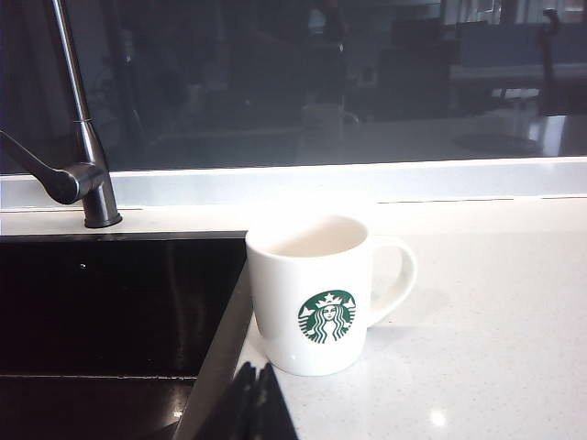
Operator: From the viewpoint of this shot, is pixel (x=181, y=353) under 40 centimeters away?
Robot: no
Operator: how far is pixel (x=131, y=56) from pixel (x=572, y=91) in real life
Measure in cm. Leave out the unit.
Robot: 60.8
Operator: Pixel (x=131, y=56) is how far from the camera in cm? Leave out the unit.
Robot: 57.7
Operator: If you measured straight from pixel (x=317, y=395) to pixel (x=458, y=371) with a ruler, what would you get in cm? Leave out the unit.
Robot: 9.5
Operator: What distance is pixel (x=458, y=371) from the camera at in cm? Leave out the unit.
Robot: 27.8
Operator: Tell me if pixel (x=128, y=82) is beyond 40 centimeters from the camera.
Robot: yes
